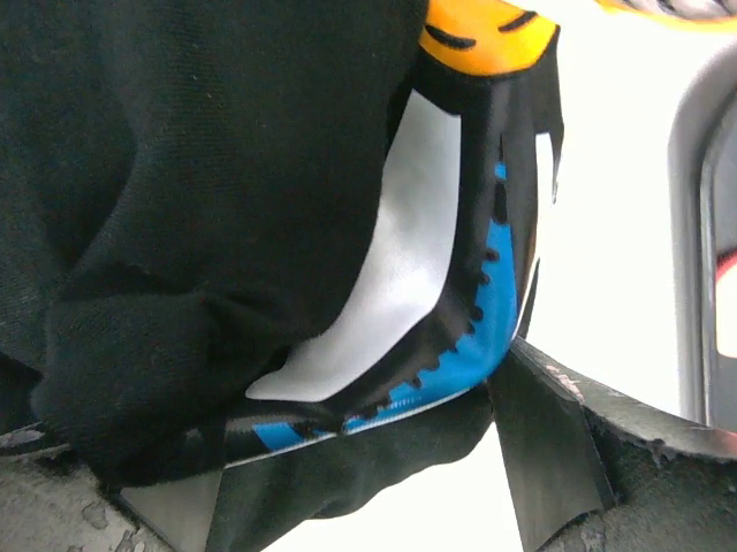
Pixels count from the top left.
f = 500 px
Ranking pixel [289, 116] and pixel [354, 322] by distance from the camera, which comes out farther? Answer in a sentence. My answer is pixel [354, 322].
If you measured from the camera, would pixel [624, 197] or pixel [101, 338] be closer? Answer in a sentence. Pretty sure it's pixel [101, 338].
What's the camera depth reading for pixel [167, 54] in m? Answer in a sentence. It's roughly 0.073 m from the lens.
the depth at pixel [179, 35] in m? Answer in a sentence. Its depth is about 0.073 m.
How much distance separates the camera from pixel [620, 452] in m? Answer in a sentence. I'd estimate 0.071 m.
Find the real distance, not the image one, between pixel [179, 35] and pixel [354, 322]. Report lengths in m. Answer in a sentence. I get 0.058 m.
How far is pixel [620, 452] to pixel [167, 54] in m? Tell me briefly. Approximately 0.088 m.
